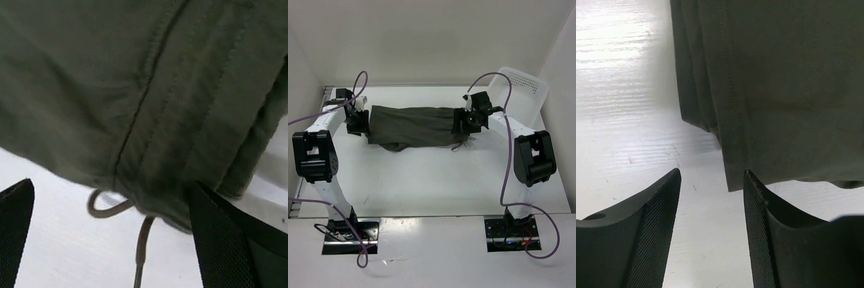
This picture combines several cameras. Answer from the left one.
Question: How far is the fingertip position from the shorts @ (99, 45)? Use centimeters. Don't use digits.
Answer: nine centimetres

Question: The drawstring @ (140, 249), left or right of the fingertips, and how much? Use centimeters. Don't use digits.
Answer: right: two centimetres

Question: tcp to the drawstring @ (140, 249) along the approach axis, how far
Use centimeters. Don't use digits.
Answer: two centimetres

